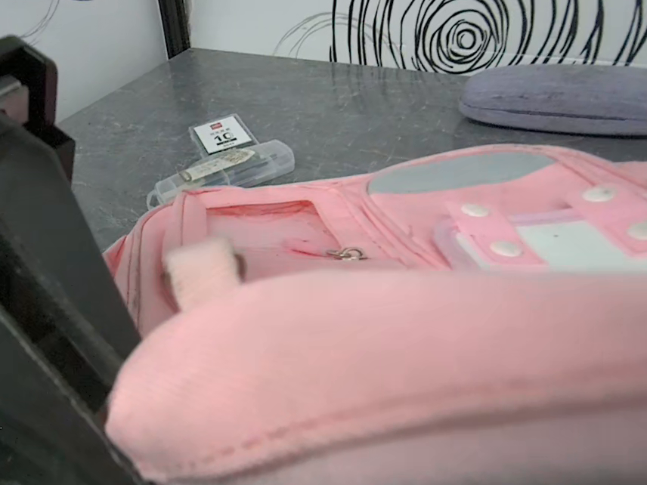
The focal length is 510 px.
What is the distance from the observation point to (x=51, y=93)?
117mm

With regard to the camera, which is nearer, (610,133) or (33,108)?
(33,108)

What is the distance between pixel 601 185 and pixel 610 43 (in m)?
0.352

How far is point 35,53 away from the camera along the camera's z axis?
0.111 meters

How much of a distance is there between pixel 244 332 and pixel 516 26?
64.5cm

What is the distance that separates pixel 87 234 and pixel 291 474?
0.193 ft

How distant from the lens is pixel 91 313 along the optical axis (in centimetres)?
8.5

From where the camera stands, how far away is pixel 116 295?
0.295 feet

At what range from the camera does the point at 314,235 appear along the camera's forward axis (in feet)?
1.032

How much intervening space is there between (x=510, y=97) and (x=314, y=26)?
0.330 metres

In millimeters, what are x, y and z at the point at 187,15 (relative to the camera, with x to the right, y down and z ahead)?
(-226, -351, 845)

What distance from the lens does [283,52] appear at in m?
0.787

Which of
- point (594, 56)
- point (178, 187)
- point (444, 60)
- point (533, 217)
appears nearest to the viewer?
point (533, 217)

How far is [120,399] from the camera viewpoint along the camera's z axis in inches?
2.68

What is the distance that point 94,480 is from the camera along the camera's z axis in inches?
2.91

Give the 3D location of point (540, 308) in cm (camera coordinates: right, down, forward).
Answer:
(1.9, 0.6, 5.8)

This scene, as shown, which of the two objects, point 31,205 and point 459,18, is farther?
point 459,18

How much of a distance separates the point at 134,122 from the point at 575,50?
45.8 centimetres

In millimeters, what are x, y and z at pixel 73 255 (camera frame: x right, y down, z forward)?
(-46, 2, 87)

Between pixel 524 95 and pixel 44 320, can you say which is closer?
pixel 44 320

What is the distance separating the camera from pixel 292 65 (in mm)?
708

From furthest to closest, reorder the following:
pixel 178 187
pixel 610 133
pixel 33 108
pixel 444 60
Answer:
pixel 444 60 > pixel 610 133 > pixel 178 187 > pixel 33 108
